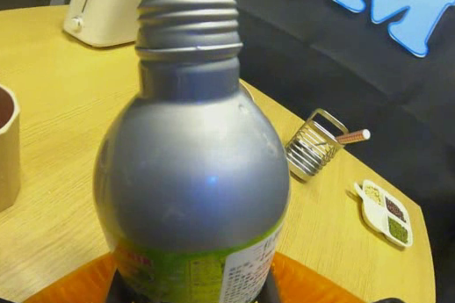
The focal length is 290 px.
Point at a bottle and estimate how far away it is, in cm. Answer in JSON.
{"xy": [192, 162], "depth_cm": 6.9}
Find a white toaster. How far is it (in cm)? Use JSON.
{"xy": [103, 19], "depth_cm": 49.7}
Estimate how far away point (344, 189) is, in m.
0.467
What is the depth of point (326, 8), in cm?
64.0
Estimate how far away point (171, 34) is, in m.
0.068
